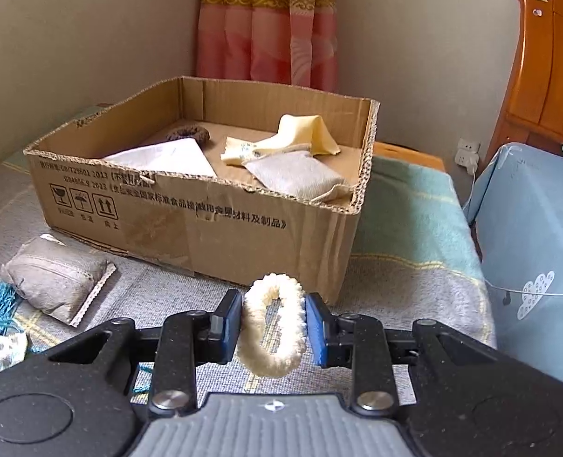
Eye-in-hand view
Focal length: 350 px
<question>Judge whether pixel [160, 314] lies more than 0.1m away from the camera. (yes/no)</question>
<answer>Yes.</answer>
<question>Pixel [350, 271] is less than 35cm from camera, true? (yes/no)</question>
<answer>Yes.</answer>
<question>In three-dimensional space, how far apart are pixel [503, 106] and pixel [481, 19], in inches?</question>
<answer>12.4</answer>
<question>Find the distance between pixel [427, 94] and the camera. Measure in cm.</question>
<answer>108.8</answer>
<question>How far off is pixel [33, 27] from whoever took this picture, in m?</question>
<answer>0.336</answer>
